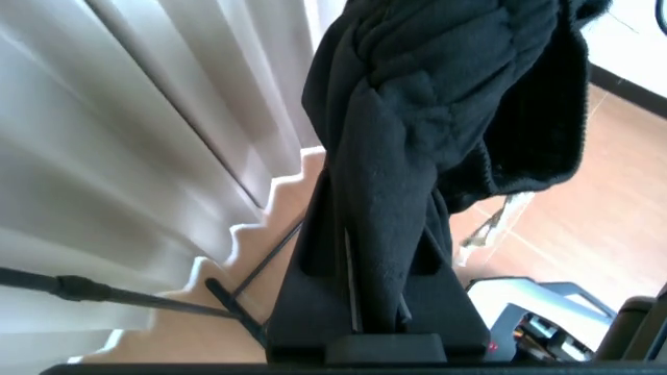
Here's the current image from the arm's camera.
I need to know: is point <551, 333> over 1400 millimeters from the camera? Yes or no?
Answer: no
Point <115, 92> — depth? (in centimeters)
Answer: approx. 59.9 centimeters
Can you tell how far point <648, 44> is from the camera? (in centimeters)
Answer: approx. 129.3 centimeters
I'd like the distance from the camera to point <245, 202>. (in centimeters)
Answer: approx. 119.3 centimeters
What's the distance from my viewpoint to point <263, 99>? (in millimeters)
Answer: approx. 974 millimeters
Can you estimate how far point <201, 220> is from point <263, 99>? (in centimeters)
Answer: approx. 42.1 centimeters
